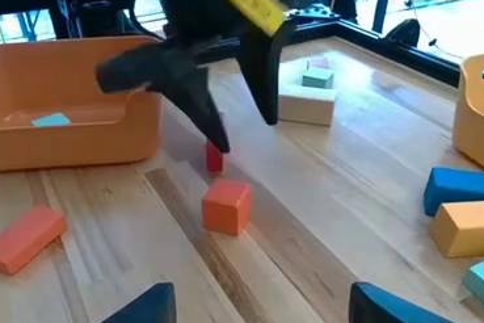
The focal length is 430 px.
With left and right reversed by mistake, which of the orange block seen at x=7, y=252 or the teal block seen at x=316, y=79 would be picked as 'the one on the right'? Answer in JSON.
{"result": "the orange block"}

If the picture were rotated 270 degrees clockwise, would the orange block seen at x=7, y=252 appear below or above the teal block seen at x=316, y=79? Answer in JSON.
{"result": "below"}

With y pointing up, when moving the mouse from the orange block seen at x=7, y=252 to the teal block seen at x=316, y=79, is the vertical offset positive or negative? Answer in JSON.
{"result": "positive"}

If the orange block seen at x=7, y=252 and the teal block seen at x=316, y=79 were towed in a line straight toward the camera, would the teal block seen at x=316, y=79 be in front? Answer in JSON.
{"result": "no"}

If the camera were focused on the orange block seen at x=7, y=252, would switching to the teal block seen at x=316, y=79 mean focusing farther away? Answer in JSON.
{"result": "yes"}

In a coordinate system for this image where y increases upward, would the orange block seen at x=7, y=252 get a higher y value than the teal block seen at x=316, y=79? Answer in JSON.
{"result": "no"}

